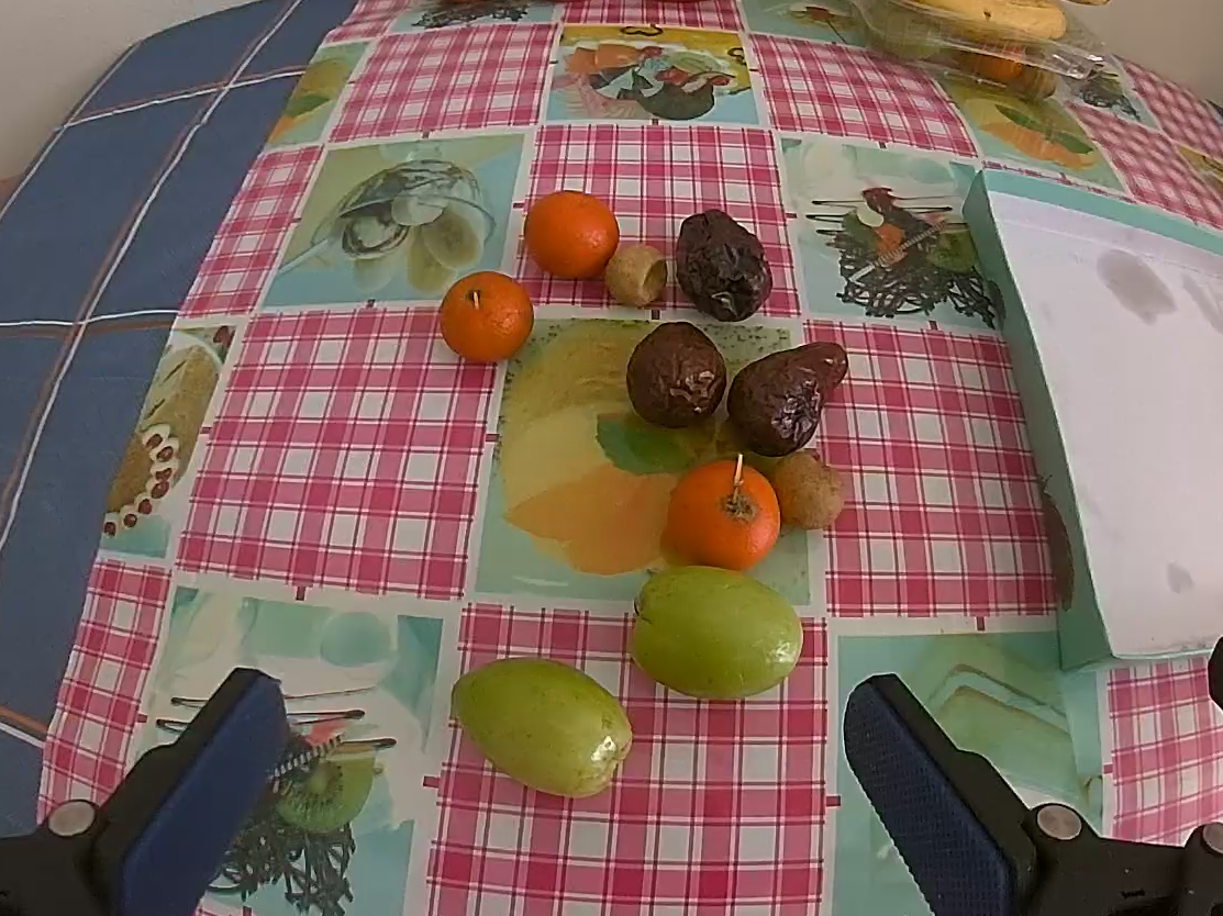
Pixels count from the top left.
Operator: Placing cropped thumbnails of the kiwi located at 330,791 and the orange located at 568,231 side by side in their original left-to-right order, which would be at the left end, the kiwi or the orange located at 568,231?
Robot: The kiwi.
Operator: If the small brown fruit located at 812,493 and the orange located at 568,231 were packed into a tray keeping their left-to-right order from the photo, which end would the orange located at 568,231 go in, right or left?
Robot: Left.
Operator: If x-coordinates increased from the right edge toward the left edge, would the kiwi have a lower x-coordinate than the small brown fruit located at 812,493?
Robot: No.
